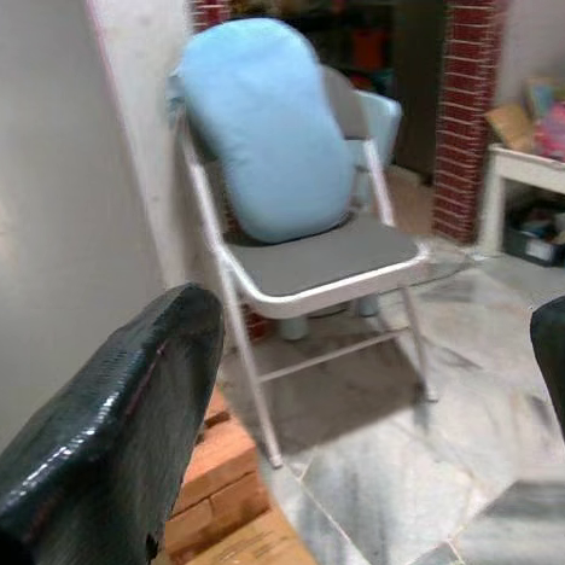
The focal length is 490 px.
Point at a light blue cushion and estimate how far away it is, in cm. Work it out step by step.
Position in the image: (249, 73)
Edge pixels: (211, 149), (328, 108)
Size in the image = sqrt((328 - 211)^2 + (149 - 108)^2) = 124 px
True size: about 26.6 cm
Distance from the camera = focal length * true size / size in the image = 490 * 26.6 / 124 = 105.1 cm
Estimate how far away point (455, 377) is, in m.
1.253
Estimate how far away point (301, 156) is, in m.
1.017
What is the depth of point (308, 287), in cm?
89.4
